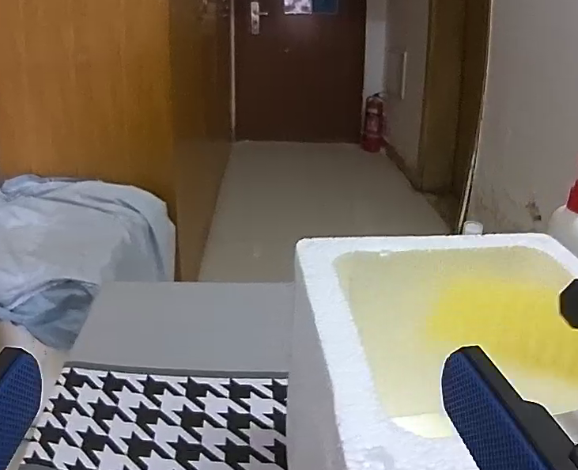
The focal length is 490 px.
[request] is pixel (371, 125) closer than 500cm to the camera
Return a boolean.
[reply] True
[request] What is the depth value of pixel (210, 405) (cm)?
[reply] Roughly 37.6cm.
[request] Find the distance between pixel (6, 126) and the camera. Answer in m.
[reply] Roughly 1.284m.
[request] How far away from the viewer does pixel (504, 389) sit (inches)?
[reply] Roughly 3.6in.
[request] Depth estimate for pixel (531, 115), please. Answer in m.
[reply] Roughly 1.628m.
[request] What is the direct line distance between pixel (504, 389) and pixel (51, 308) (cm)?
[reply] Roughly 105.5cm.
